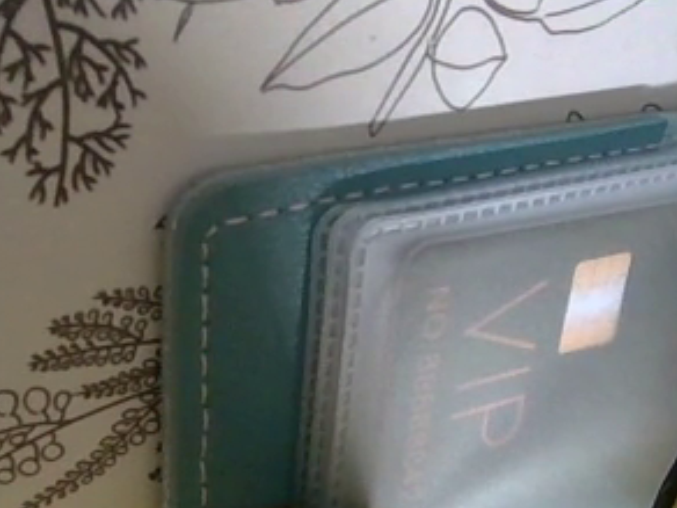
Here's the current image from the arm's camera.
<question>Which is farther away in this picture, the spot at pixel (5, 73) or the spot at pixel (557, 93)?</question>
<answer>spot at pixel (557, 93)</answer>
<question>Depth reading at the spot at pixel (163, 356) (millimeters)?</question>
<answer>80</answer>
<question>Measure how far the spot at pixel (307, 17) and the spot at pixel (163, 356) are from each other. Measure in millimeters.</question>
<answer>32</answer>
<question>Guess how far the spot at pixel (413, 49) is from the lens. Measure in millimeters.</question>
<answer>81</answer>
